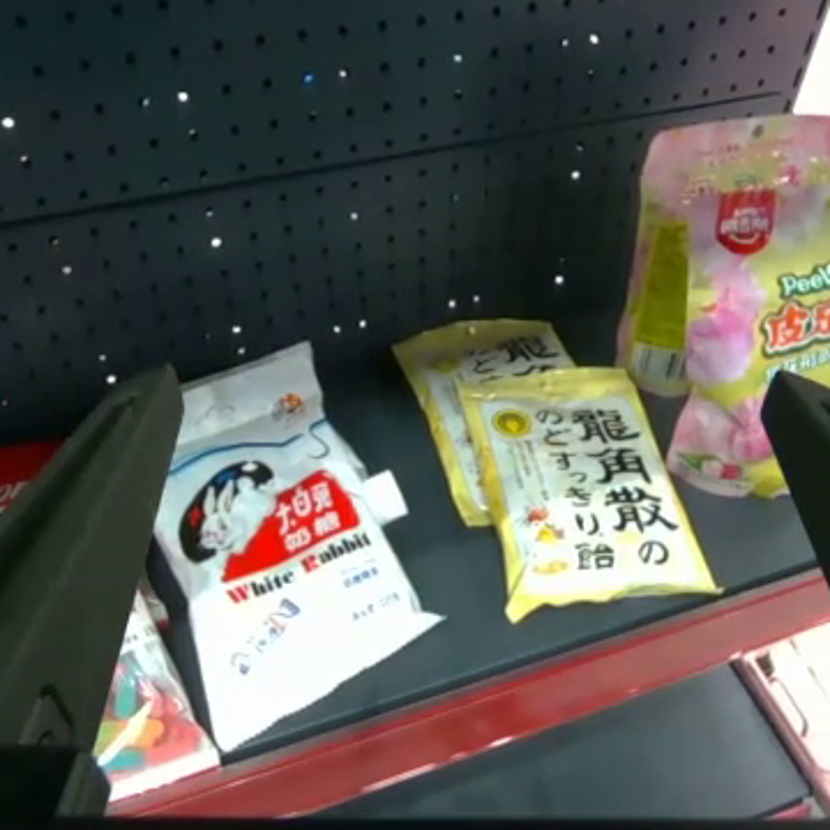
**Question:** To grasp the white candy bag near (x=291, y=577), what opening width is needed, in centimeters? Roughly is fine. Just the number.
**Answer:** 12

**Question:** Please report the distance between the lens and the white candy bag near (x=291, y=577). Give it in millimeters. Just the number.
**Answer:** 440

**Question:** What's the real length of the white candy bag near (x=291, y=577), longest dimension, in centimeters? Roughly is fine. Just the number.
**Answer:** 22

